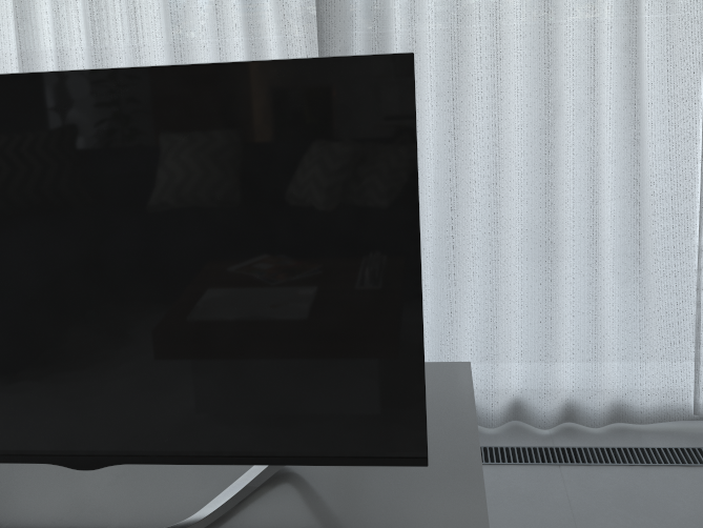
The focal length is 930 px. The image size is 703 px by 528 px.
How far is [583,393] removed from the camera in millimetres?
2986

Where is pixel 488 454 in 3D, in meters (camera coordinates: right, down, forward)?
(0.41, 0.57, 2.88)

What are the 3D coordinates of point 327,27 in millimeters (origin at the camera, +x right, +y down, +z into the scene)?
(-71, -699, 2713)

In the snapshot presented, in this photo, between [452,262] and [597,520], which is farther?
[452,262]

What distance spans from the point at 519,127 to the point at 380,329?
4.65ft

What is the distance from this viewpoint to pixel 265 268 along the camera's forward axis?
61.0 inches

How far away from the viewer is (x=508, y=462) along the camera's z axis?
2.93 meters

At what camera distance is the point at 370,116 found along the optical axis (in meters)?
1.46

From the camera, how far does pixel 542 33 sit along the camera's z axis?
2642 millimetres

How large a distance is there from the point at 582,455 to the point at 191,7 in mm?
1801

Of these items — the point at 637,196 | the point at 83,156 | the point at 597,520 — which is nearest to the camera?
the point at 83,156

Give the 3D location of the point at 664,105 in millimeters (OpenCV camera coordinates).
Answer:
(907, -460, 2714)

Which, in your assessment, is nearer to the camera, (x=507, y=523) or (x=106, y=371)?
(x=106, y=371)

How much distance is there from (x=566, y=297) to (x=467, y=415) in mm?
1040

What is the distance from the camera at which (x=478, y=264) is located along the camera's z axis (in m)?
2.91

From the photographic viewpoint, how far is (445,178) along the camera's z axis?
9.21 feet

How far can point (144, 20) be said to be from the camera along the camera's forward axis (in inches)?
110

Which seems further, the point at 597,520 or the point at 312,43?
the point at 312,43

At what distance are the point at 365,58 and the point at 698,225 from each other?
1.71 meters

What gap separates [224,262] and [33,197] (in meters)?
0.34

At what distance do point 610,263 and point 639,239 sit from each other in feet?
0.44

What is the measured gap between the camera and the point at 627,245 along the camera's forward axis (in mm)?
2822

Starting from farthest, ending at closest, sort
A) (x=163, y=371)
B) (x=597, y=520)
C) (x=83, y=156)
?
(x=597, y=520)
(x=163, y=371)
(x=83, y=156)
